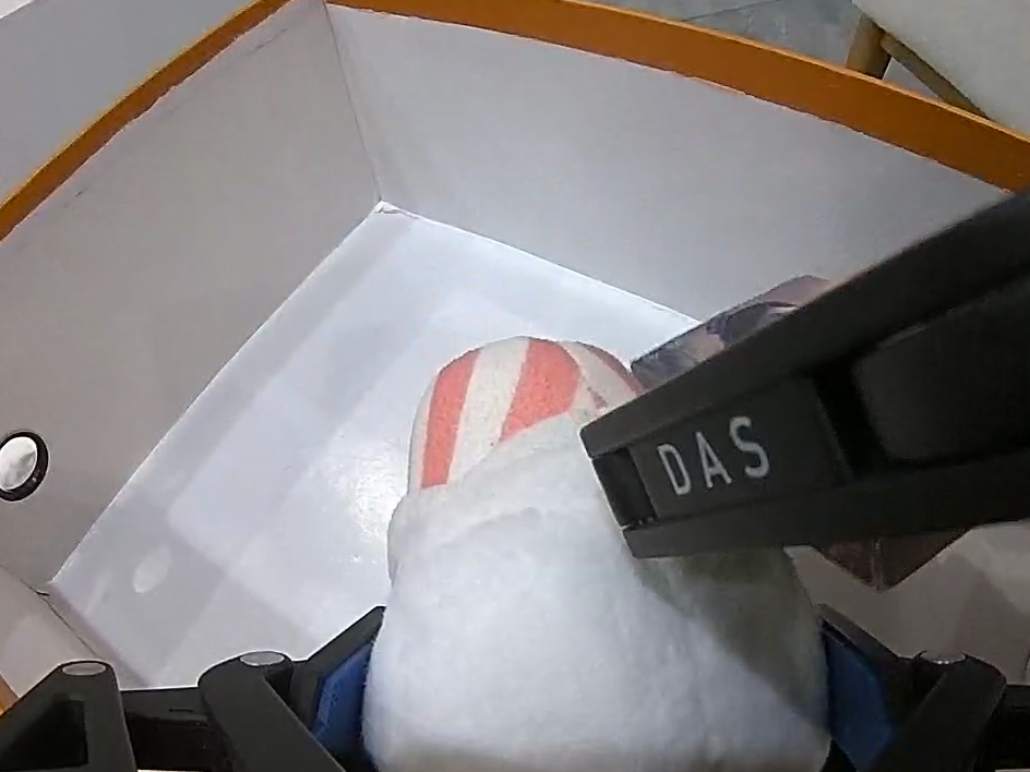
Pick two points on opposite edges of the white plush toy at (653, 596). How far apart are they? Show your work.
Actual size ≈ 6.1 cm
Edges: (388, 581), (812, 606)
Size in the image = sqrt((812 - 388)^2 + (606 - 581)^2) = 425 px
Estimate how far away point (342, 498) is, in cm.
25.1
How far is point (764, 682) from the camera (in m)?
0.104
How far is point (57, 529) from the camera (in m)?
0.232
